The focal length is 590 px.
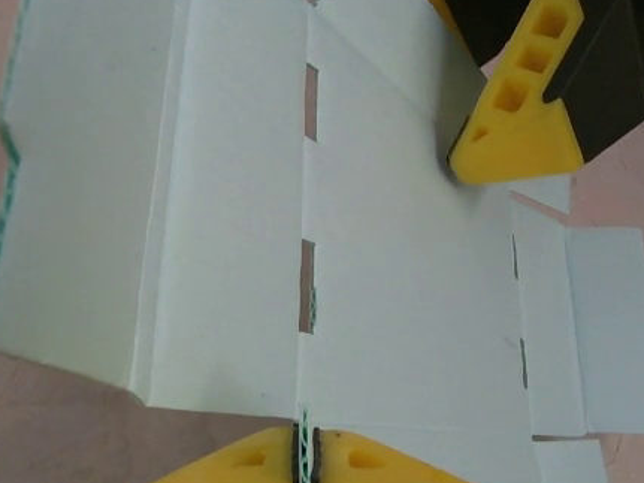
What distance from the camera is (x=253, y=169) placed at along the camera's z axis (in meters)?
0.116

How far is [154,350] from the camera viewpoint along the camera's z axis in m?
0.088

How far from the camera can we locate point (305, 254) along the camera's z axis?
12.6 cm

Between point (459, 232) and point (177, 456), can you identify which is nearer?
point (459, 232)

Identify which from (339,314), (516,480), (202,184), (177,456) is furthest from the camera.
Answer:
(177,456)

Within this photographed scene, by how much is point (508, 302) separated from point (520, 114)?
7.4 centimetres

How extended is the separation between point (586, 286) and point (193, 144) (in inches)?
8.86

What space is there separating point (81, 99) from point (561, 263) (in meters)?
0.237

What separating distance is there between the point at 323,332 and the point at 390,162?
6.1cm

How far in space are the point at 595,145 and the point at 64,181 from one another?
6.50 inches

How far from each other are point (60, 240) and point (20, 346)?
15mm

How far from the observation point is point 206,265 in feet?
0.329

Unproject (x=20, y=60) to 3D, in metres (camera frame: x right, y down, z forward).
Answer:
(-0.039, -0.024, 0.075)

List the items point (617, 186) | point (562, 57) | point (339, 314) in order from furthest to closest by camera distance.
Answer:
point (617, 186) → point (562, 57) → point (339, 314)

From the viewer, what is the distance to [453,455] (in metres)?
0.163

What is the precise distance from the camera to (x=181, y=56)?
0.340ft

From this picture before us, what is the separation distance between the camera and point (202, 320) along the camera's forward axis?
97mm

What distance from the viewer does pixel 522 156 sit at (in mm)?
183

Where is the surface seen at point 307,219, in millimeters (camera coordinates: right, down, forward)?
(-3, -5, 129)

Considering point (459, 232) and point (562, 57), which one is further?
point (459, 232)

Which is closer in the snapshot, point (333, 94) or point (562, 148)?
point (333, 94)

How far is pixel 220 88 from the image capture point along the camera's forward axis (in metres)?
0.111

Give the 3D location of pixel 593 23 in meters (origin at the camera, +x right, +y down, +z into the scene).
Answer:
(0.075, -0.060, 0.164)
